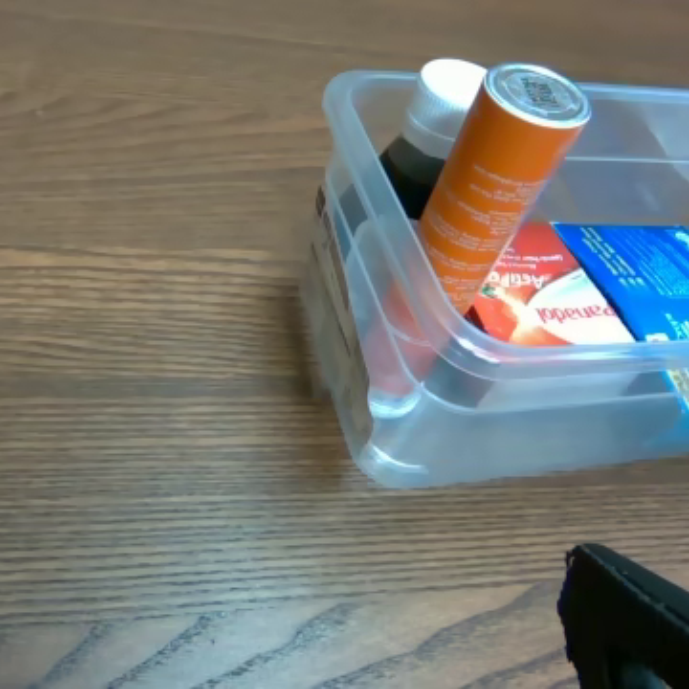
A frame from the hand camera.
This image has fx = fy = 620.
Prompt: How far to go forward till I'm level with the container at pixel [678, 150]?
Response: Moving straight along its axis, the tool tip reaches the level of the container at pixel [678, 150] after 22.0 cm.

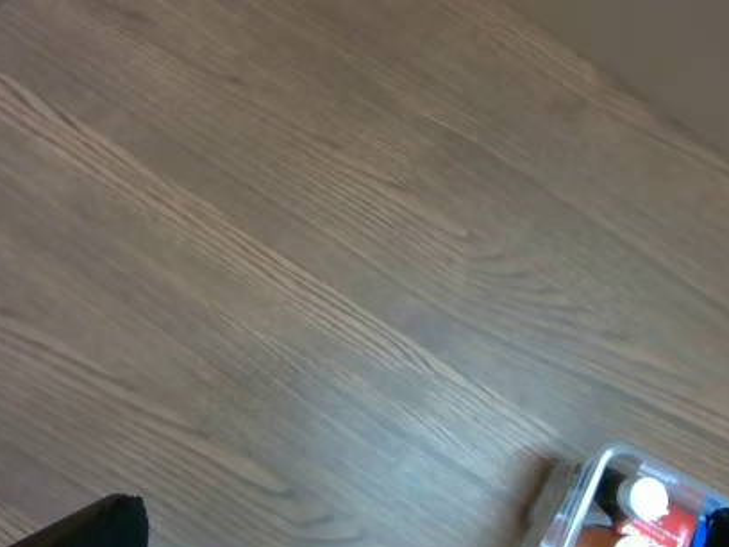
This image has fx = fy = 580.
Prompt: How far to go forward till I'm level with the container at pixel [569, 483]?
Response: Moving straight along its axis, the tool tip reaches the level of the container at pixel [569, 483] after 29.3 cm.

